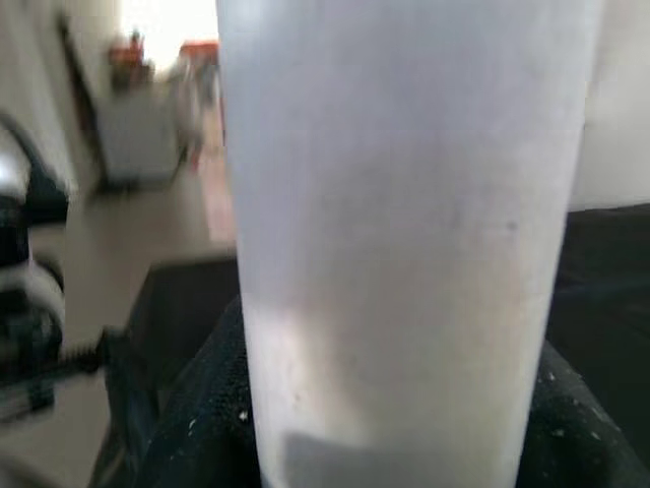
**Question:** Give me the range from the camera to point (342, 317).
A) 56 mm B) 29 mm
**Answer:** A

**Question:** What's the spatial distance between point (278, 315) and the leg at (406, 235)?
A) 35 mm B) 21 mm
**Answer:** B

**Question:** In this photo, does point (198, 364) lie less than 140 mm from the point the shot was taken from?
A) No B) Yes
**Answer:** B

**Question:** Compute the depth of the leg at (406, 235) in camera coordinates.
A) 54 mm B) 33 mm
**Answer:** A

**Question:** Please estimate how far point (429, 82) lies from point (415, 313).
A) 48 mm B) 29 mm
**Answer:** B

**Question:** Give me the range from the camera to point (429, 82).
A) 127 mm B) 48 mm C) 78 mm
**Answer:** B

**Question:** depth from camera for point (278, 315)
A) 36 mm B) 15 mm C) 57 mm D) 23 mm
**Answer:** C

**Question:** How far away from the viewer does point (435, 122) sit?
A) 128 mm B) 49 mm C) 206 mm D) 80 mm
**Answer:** B

